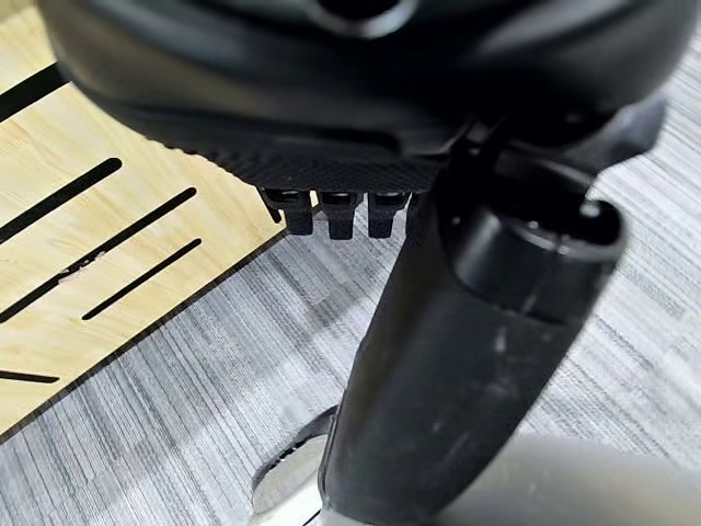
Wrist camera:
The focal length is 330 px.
Q: Distance to the point at (305, 264) exceeds distance to the point at (558, 362) by how much, in centimetres? Roughly is fine. Say it as you would aloud.
A: sixty-four centimetres
Q: Give me the direct distance from the point at (558, 362) to the point at (152, 19). (in centimetres) Roughly is fine. Say it as you would aloud.
A: eight centimetres
Q: Which is closer: the point at (294, 367), the point at (152, 19)?
A: the point at (152, 19)
Q: Figure out whether the point at (177, 324) or the point at (113, 215) is nearer the camera.
A: the point at (113, 215)
Q: From the camera's point of view, is the point at (283, 302) more than 160 centimetres away?
A: no
